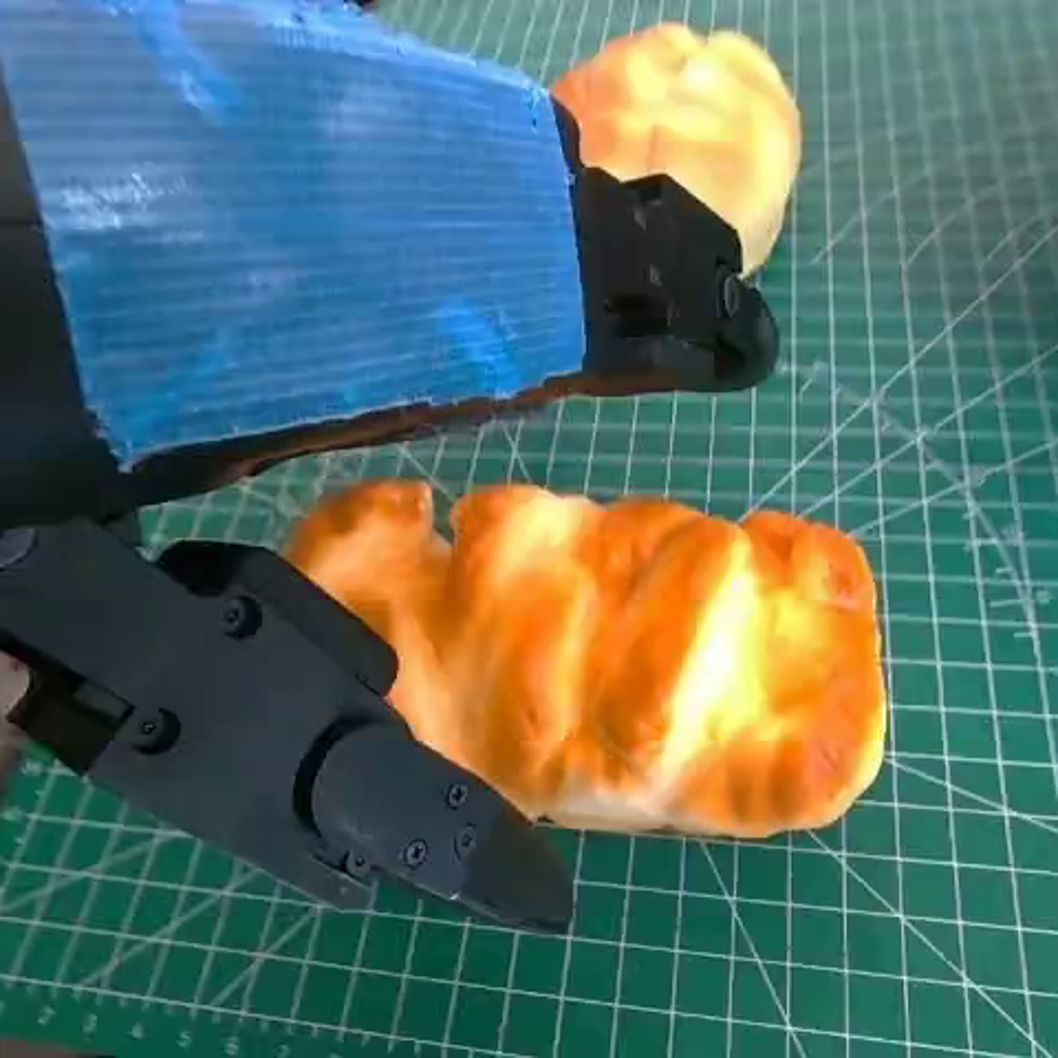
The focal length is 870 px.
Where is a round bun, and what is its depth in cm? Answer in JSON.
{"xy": [688, 111], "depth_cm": 20.6}
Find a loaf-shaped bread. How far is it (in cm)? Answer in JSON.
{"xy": [635, 664], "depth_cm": 13.8}
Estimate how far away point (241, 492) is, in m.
0.220
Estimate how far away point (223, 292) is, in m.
0.058
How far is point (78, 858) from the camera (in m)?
0.174
